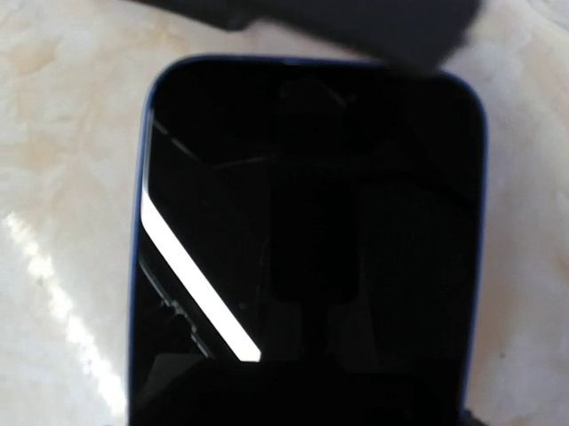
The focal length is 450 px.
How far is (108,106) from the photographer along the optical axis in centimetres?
14.1

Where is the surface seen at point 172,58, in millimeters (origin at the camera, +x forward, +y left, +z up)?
(145, 36, 52)

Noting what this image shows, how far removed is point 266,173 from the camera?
9.1 cm

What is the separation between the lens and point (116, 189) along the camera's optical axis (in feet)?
0.445

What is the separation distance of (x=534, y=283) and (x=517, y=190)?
31 mm

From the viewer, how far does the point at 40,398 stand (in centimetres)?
12.3

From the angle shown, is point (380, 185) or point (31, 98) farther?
point (31, 98)

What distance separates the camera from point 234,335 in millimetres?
93

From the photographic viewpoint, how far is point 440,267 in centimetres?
9.2

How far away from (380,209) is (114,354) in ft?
0.292

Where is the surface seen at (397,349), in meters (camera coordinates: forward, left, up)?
(0.093, -0.025, -0.029)

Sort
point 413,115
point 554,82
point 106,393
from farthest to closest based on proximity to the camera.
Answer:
point 554,82 → point 106,393 → point 413,115

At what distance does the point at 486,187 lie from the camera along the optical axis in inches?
5.49

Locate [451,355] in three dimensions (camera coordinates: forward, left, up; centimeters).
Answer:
(9.2, -3.7, -3.1)

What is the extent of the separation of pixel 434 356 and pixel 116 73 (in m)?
0.128

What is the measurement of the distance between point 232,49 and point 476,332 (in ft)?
0.394

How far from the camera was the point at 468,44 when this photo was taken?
0.489 ft

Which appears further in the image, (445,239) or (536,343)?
(536,343)

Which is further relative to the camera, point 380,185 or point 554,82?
point 554,82

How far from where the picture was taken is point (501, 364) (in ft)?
0.423

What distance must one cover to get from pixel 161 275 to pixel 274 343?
0.091 feet

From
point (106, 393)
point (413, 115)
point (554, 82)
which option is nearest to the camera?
point (413, 115)

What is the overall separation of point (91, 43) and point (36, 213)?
0.061 metres
